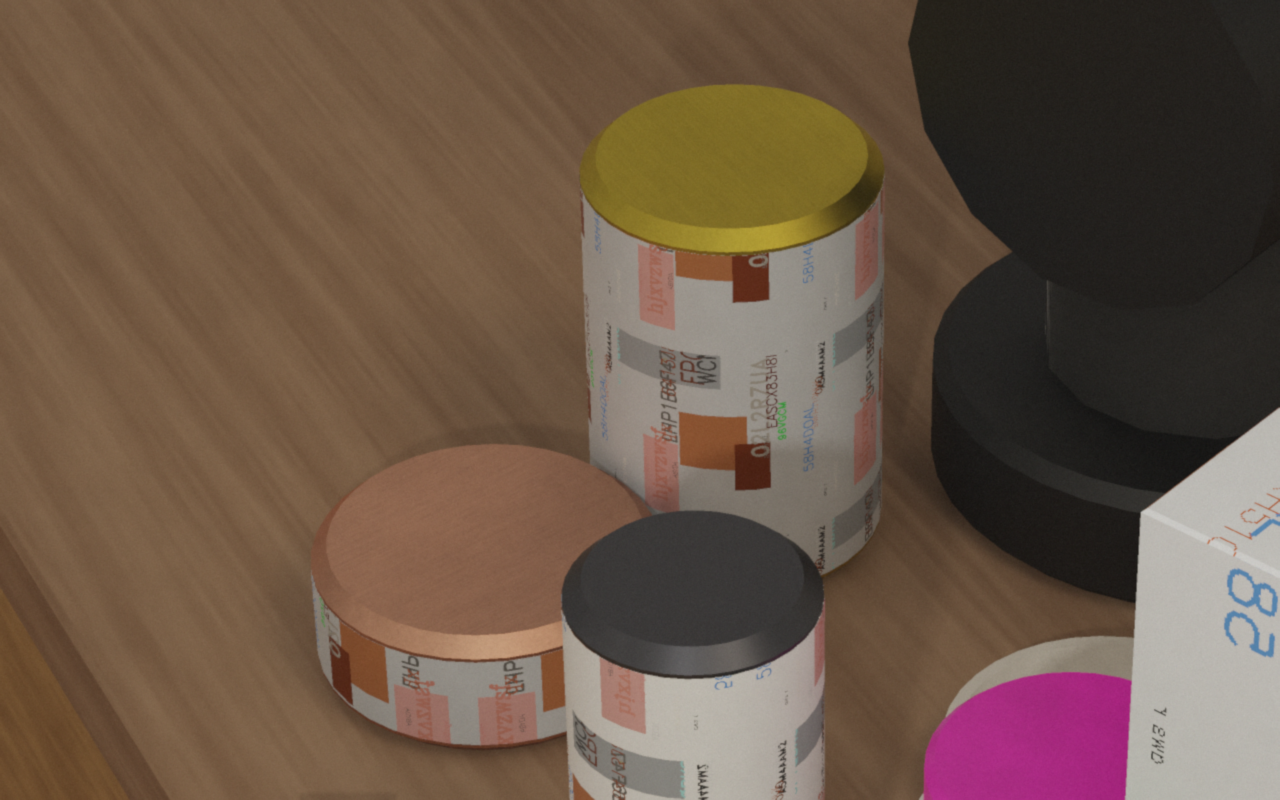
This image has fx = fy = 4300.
Q: How far is the point at (x=152, y=641) from where the picture was taken?
a. 1067 mm
b. 3235 mm
c. 1858 mm
d. 5634 mm
A: a. 1067 mm
Q: Depth-wise, which is further back, the can @ (x=739, y=311) or the point at (x=646, y=549)?
a. the can @ (x=739, y=311)
b. the point at (x=646, y=549)
A: a. the can @ (x=739, y=311)
Q: camera to the point at (x=418, y=501) distance pls
a. 3178 mm
b. 1829 mm
c. 1053 mm
d. 606 mm
A: c. 1053 mm
Q: distance camera the point at (x=1189, y=470)
a. 534 mm
b. 1056 mm
c. 270 mm
A: b. 1056 mm
Q: How far away from the viewer does the point at (x=837, y=430) sit?
a. 520 mm
b. 257 mm
c. 127 mm
d. 1052 mm
A: d. 1052 mm
